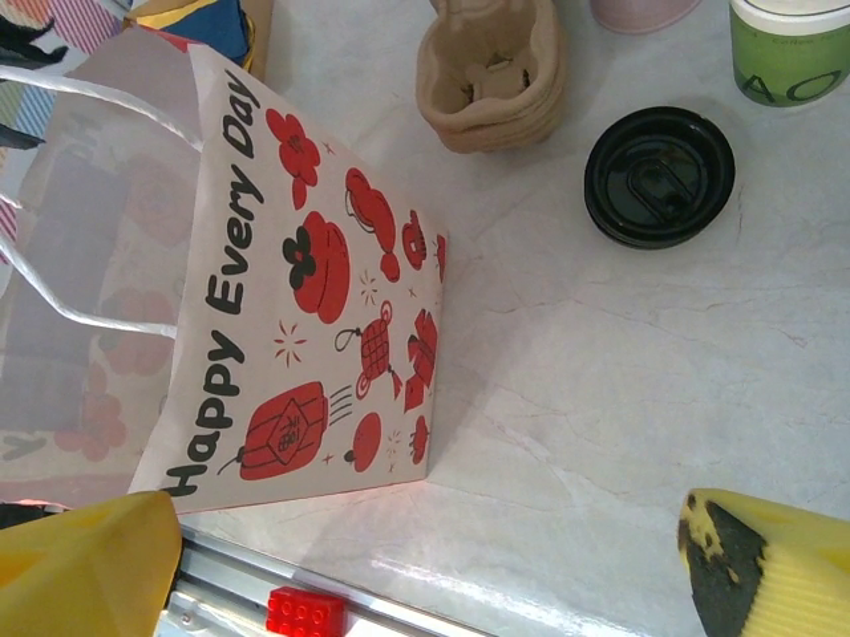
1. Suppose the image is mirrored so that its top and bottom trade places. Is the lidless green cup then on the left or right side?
Right
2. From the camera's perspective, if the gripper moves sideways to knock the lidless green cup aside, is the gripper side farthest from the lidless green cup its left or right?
Left
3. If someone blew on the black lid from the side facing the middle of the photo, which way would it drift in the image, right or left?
Right
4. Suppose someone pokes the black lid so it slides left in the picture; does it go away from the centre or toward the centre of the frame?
Toward the centre
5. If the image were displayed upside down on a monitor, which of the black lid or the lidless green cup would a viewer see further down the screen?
The lidless green cup
